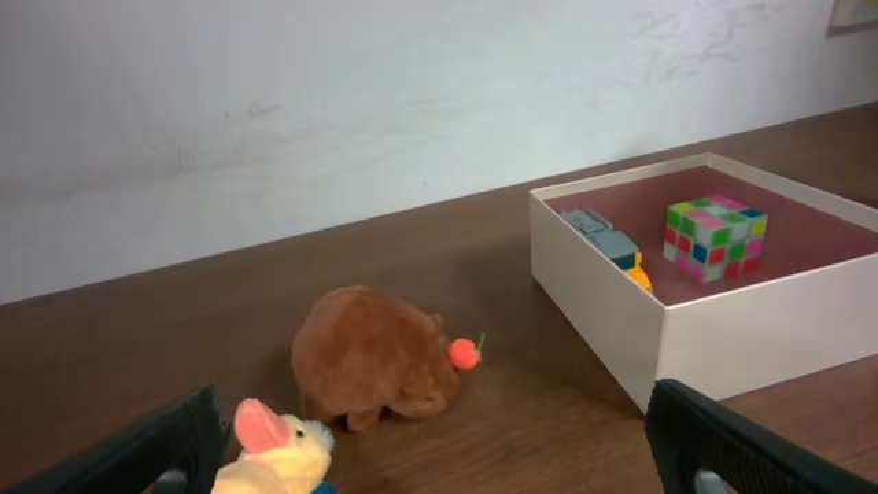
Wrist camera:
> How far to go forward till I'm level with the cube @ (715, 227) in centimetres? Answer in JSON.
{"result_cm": 27.7}
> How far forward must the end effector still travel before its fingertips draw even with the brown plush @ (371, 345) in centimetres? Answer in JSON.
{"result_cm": 15.6}
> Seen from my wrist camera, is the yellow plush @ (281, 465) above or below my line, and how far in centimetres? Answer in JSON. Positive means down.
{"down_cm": 14.0}
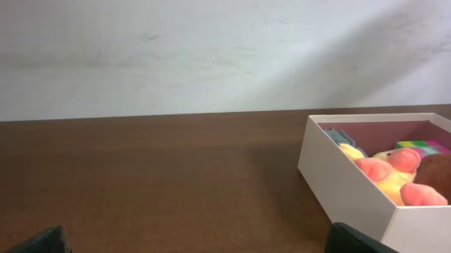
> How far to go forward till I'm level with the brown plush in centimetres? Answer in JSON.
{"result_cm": 17.9}
